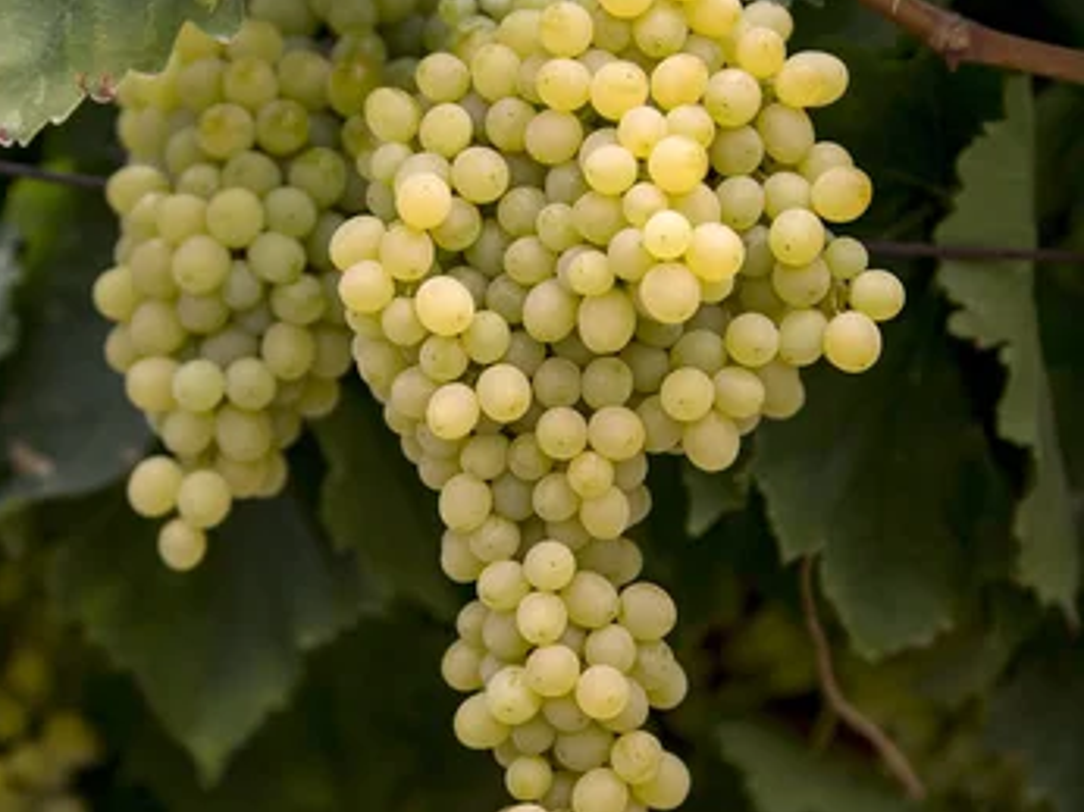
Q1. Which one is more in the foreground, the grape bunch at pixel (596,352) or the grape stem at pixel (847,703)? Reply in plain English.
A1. The grape bunch at pixel (596,352) and the grape stem at pixel (847,703) differ in depth, and the closer of them is the grape bunch.

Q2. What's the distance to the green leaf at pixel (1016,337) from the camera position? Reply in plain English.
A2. From the viewpoint of this photo, the green leaf at pixel (1016,337) is 88.9 centimetres away.

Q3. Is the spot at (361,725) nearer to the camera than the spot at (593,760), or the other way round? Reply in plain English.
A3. Measured from the camera, the closer of the spot at (593,760) and the spot at (361,725) is the spot at (593,760).

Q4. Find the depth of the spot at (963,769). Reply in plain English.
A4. The spot at (963,769) is at a depth of 108.1 centimetres.

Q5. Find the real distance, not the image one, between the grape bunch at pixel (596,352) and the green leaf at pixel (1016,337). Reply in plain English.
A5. The distance separating the grape bunch at pixel (596,352) and the green leaf at pixel (1016,337) is roughly 18.0 centimetres.

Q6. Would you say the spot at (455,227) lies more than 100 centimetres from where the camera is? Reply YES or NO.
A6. NO

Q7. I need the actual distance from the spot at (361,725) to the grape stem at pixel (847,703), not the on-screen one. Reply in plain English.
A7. Going straight from the spot at (361,725) to the grape stem at pixel (847,703) covers 20.3 centimetres.

